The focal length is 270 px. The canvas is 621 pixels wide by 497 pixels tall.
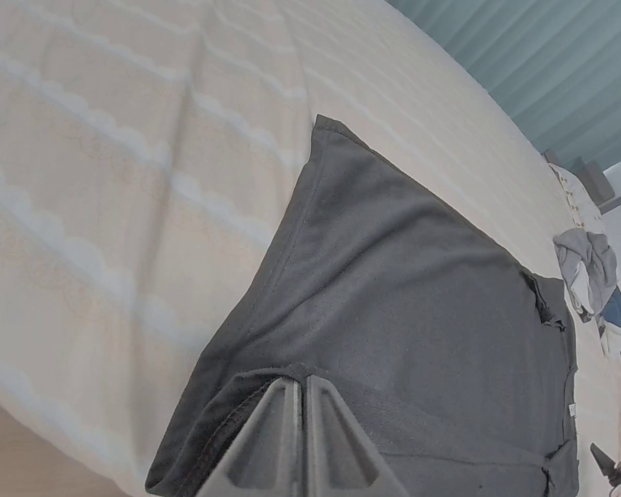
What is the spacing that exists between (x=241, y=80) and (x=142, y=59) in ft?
0.31

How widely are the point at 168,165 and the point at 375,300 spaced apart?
0.559ft

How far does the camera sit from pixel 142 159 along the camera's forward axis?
0.15 metres

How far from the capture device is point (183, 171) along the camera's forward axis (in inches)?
6.59

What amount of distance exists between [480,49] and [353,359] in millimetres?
1674

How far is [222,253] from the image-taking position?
6.33 inches

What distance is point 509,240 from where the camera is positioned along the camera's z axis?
0.39 meters

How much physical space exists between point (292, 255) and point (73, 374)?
0.14 metres

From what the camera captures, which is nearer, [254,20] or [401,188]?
[401,188]

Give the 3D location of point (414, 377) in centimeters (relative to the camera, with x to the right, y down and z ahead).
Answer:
(7.6, 9.4, 18.2)

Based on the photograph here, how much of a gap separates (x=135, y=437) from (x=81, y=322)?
63 millimetres

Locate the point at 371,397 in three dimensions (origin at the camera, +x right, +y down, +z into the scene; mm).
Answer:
(38, 93, 155)

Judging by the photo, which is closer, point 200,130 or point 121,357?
point 121,357

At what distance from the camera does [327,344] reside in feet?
0.53

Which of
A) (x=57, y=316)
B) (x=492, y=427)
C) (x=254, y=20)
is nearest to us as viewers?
(x=57, y=316)

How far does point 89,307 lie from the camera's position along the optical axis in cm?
11.2

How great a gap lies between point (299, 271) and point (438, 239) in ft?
0.57

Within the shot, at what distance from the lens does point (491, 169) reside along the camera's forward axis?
484mm

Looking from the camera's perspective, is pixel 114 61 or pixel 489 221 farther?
pixel 489 221

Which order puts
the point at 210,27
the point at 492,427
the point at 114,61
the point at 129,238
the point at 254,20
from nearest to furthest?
the point at 129,238 → the point at 114,61 → the point at 492,427 → the point at 210,27 → the point at 254,20

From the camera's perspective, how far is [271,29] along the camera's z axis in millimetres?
298

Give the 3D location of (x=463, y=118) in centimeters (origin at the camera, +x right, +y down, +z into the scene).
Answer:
(34.7, -29.0, 53.2)

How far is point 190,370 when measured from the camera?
12.7 cm
